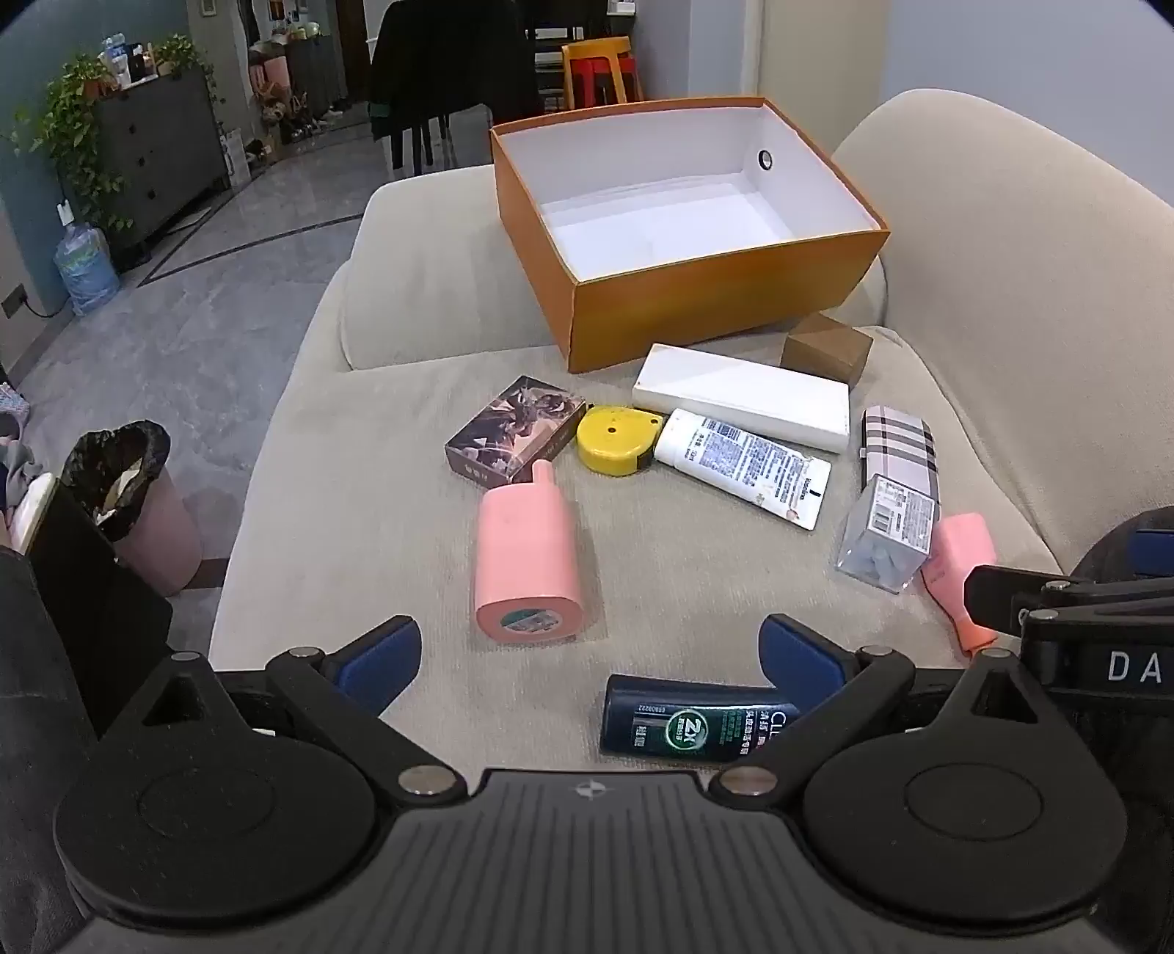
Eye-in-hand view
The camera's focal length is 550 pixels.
The black liner located at (x=130, y=496) or the yellow tape measure located at (x=614, y=438): which one is nearer the camera?
A: the black liner
B: the yellow tape measure

B

Identify the one closer to the camera: the patterned card box located at (x=513, y=434) or the empty orange box located at (x=704, y=309).
A: the patterned card box
B: the empty orange box

A

Determine whether the dark bottle located at (x=690, y=720) or the long white box located at (x=742, y=396) is closer to the camera.
A: the long white box
B: the dark bottle

B

Of the two, the white tube located at (x=745, y=466) and the pink bottle located at (x=525, y=565), which one is farther back?
A: the white tube
B: the pink bottle

A

Please work out how wide the yellow tape measure located at (x=614, y=438) is.
A: 0.028 meters
B: 0.048 meters

B

